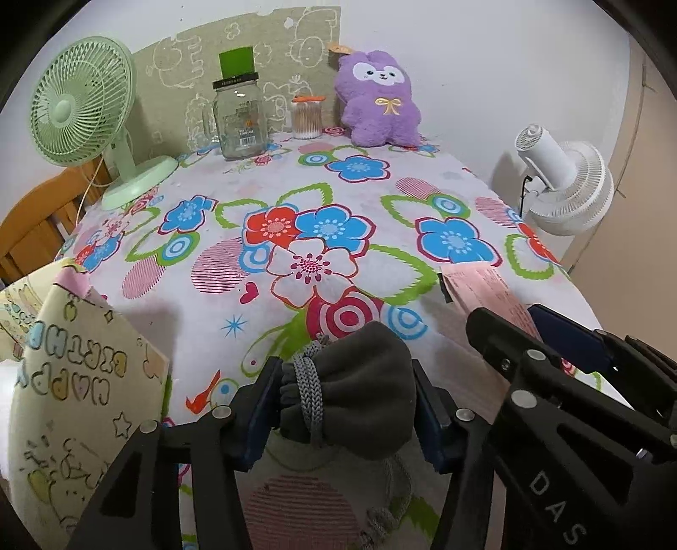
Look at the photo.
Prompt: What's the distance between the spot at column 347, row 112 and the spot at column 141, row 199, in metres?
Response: 0.365

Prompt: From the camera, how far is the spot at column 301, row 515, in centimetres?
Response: 9.1

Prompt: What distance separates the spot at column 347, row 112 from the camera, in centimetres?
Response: 35.6

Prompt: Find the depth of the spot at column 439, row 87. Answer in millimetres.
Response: 405

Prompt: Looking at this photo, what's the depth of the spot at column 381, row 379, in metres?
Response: 0.092

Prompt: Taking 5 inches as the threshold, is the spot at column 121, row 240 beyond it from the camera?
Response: Yes.

